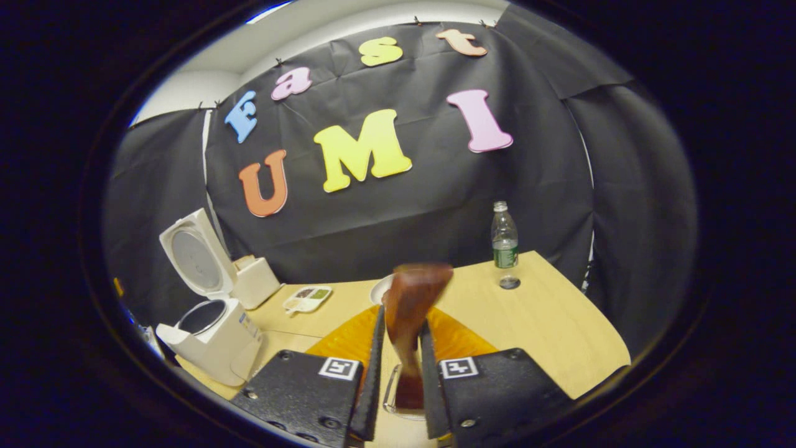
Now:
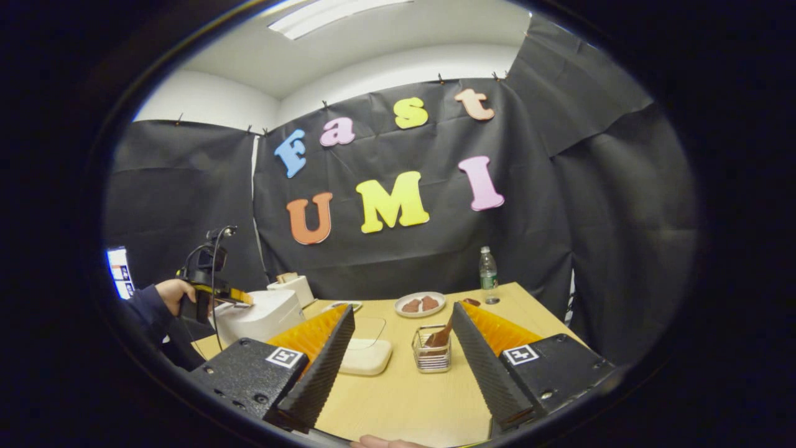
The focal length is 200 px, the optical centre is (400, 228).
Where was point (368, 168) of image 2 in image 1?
[328, 114]
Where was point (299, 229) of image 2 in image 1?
[254, 200]
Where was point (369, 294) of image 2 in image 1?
[344, 272]
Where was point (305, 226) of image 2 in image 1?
[259, 195]
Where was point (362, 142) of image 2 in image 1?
[320, 87]
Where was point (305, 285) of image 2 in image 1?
[265, 270]
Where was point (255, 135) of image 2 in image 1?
[206, 110]
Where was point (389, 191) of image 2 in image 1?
[356, 136]
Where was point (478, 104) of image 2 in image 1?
[466, 42]
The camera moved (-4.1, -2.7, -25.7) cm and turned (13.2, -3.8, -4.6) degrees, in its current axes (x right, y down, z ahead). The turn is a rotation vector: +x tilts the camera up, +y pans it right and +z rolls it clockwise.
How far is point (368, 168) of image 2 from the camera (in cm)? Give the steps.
In image 1: (328, 114)
Lens distortion: too large to triangulate
Depth ≈ 106.0 cm
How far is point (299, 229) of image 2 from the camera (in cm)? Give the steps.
In image 1: (254, 200)
Lens distortion: too large to triangulate
Depth ≈ 111.6 cm
